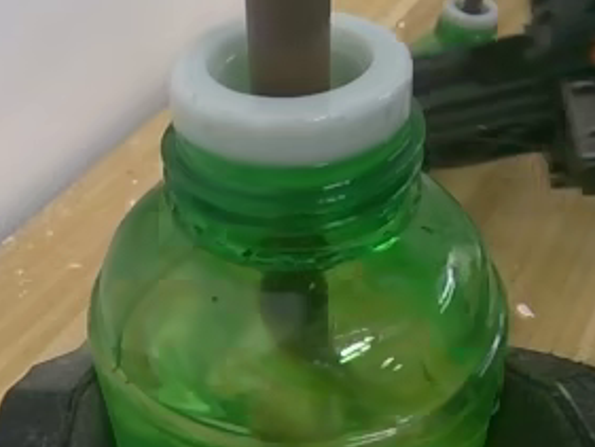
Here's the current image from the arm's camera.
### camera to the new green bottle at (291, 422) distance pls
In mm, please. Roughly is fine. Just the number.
75

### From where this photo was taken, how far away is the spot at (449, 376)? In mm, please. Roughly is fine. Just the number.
79

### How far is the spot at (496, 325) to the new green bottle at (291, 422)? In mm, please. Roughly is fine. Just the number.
24

